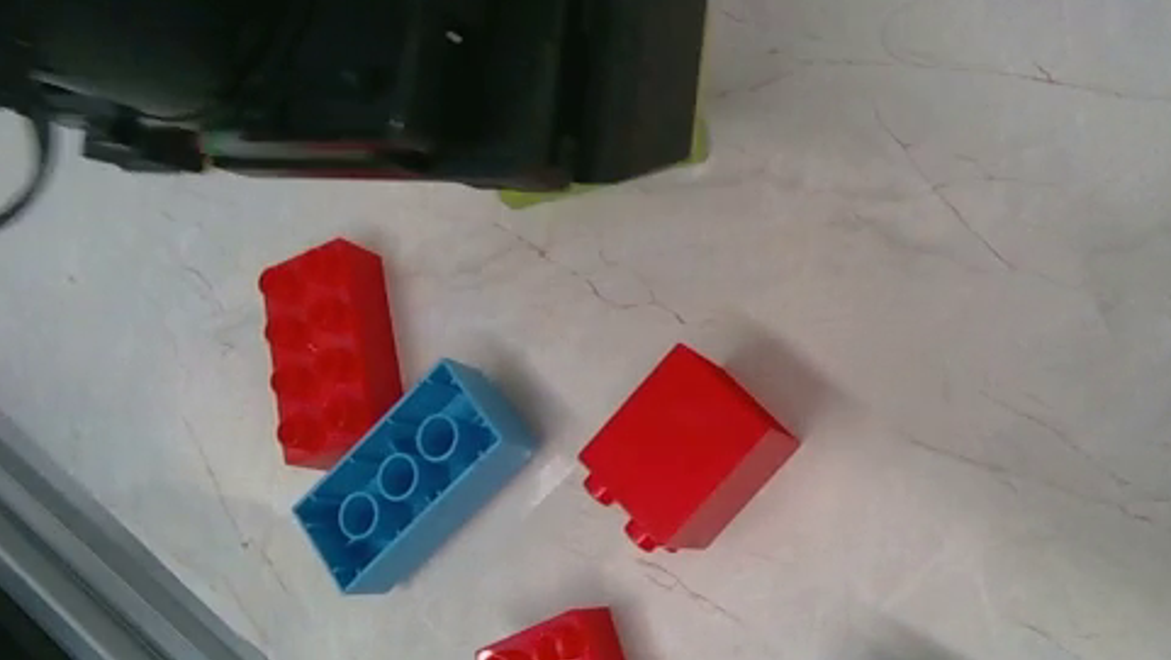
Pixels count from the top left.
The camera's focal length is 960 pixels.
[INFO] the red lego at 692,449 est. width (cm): 4.0
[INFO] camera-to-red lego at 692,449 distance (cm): 22.5
